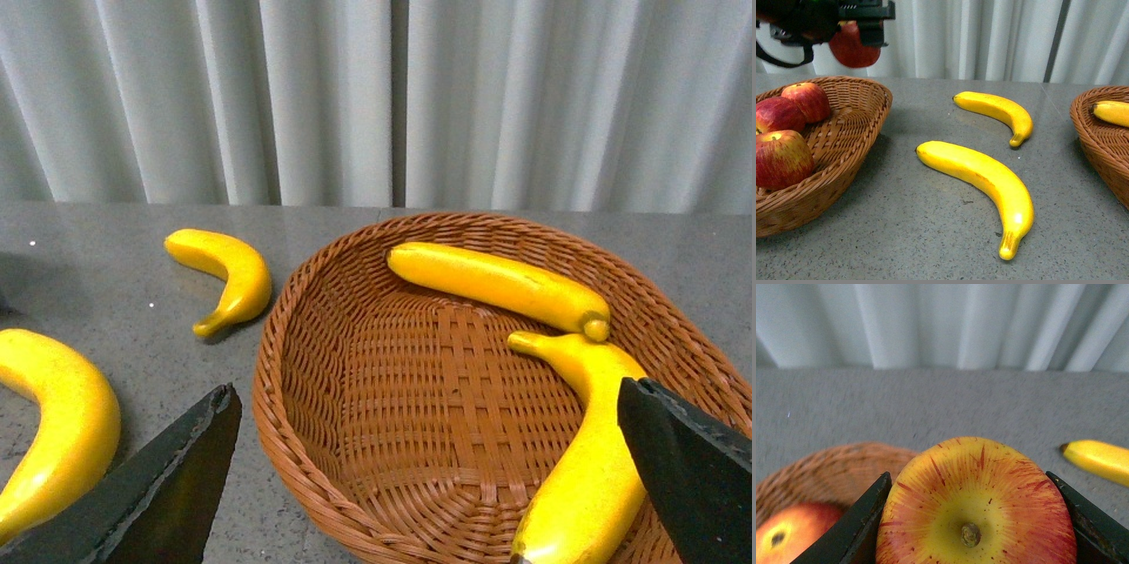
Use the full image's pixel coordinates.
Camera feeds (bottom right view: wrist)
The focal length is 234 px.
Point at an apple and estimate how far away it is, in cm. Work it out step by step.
Position in the image: (974, 508)
Edge pixels: (887, 500), (1063, 500)
Size in pixels = 1063 − 887 = 176 px
Real size ≈ 5.7 cm
Depth = focal length × real size ÷ size in pixels = 234 × 5.7 ÷ 176 = 7.6 cm
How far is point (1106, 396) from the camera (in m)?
0.360
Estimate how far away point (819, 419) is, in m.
0.305
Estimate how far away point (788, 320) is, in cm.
33.0
